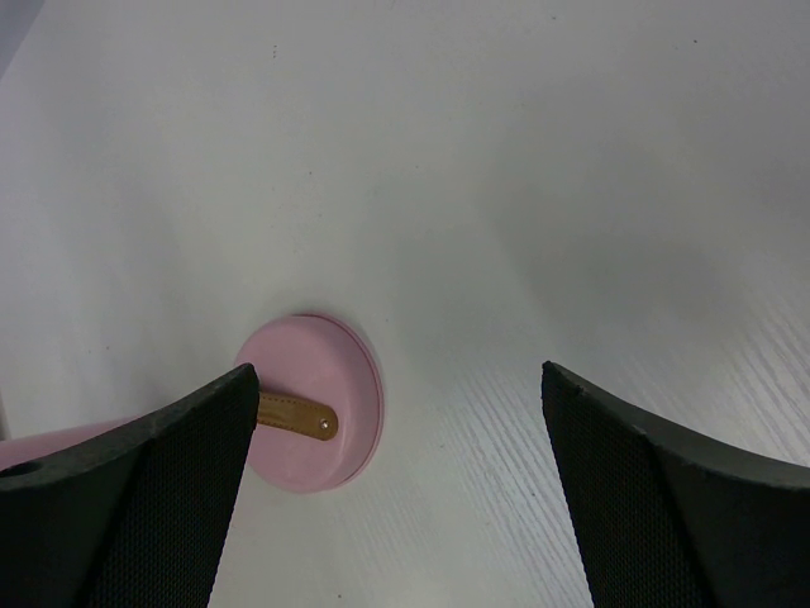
Q1. Left/right offset of the brown strap handle near [287, 412] with respect to the end effector (meters)? A rough figure will do.
A1. Left 0.06 metres

Q2. How far are the fingers' ends from the pink lid near [305, 355] (meters)? A rough figure will do.
A2. Roughly 0.14 metres

Q3. How much approach distance remains between the fingertips and the brown strap handle near [287, 412] (meters)? A rough figure will do.
A3. Roughly 0.05 metres

